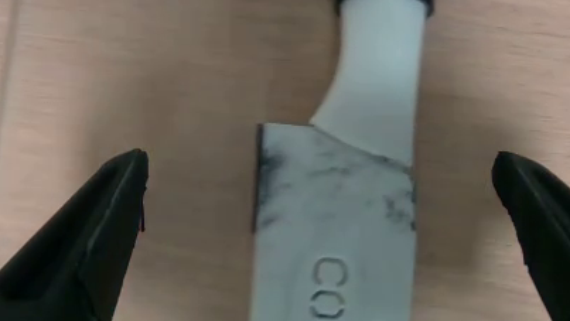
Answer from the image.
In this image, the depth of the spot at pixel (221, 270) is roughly 6.3 in.
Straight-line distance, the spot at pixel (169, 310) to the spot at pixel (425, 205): 3.8 in.
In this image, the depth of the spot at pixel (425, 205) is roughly 6.3 in.
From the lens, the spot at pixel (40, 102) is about 6.5 in away.
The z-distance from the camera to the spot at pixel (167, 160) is 6.5 in.
